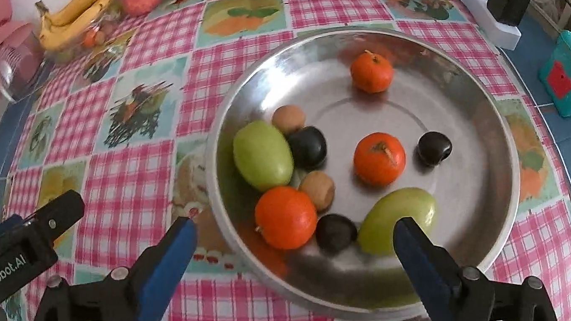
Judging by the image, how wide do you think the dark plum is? around 0.026 m
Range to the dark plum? around 0.152 m
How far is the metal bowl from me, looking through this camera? around 0.151 m
